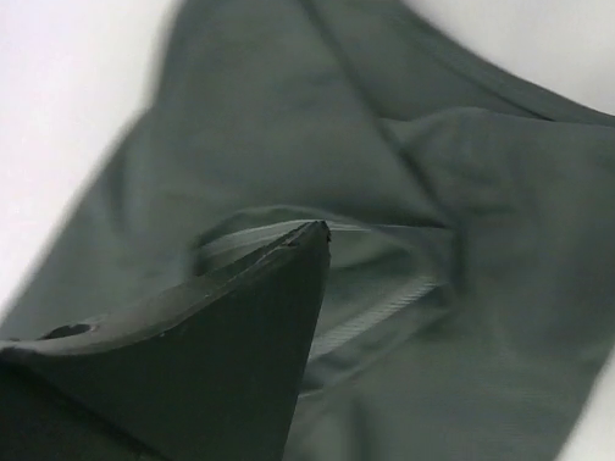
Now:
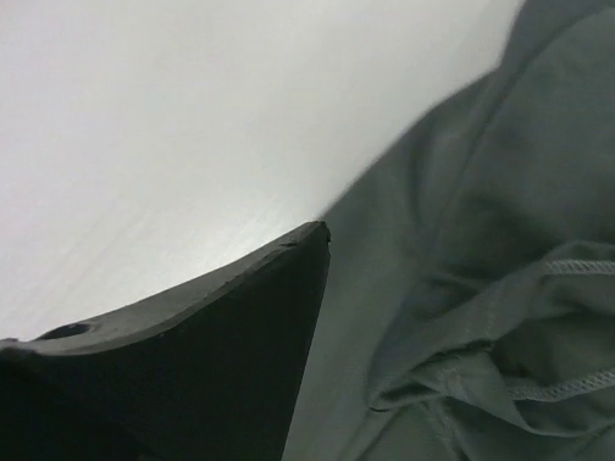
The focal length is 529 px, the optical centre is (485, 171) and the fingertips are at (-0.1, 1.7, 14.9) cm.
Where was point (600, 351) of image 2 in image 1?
[331, 307]
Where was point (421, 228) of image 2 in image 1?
[132, 239]
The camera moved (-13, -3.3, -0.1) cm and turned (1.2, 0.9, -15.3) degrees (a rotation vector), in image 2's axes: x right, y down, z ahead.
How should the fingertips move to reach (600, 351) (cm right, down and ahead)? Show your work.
Same point in image 1: (331, 307)
Lens distortion: small
Without the rotation = (331, 307) rotated by (-1.2, -0.9, 15.3) degrees = (289, 272)
Parallax in x = 289 − 600 = -311 px
Pixels from centre = 289 − 485 = -196 px
Depth = (focal length × move right − pixels from centre × move ahead) ÷ parallax = (529 × (-13) − (-196) × (-0.1)) ÷ (-311) = (-6877 − 19.6) ÷ (-311) = -6896.6 ÷ (-311) = 22.2 cm
Right of the camera = (x − centre x) × depth ÷ focal length = (600 − 485) × 22.2 ÷ 529 = 4.8 cm
Down from the camera = (y − centre y) × depth ÷ focal length = (351 − 171) × 22.2 ÷ 529 = 7.6 cm
Offset = (right, down, depth) − fingertips = (4.8, 7.6, 22.2) − (-0.1, 1.7, 14.9) = (4.9, 5.9, 7.3) cm
Between the fingers? no
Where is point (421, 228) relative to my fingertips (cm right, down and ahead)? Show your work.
Same point in image 1: (132, 239)
Lens distortion: small
Without the rotation = (132, 239) rotated by (-1.2, -0.9, 15.3) degrees = (113, 153)
Parallax in x = 113 − 421 = -308 px
Pixels from centre = 113 − 485 = -372 px
Depth = (focal length × move right − pixels from centre × move ahead) ÷ parallax = (529 × (-13) − (-372) × (-0.1)) ÷ (-308) = (-6877 − 37.2) ÷ (-308) = -6914.2 ÷ (-308) = 22.4 cm
Right of the camera = (x − centre x) × depth ÷ focal length = (421 − 485) × 22.4 ÷ 529 = -2.7 cm
Down from the camera = (y − centre y) × depth ÷ focal length = (228 − 171) × 22.4 ÷ 529 = 2.4 cm
Offset = (right, down, depth) − fingertips = (-2.7, 2.4, 22.4) − (-0.1, 1.7, 14.9) = (-2.6, 0.7, 7.5) cm
Between the fingers? no
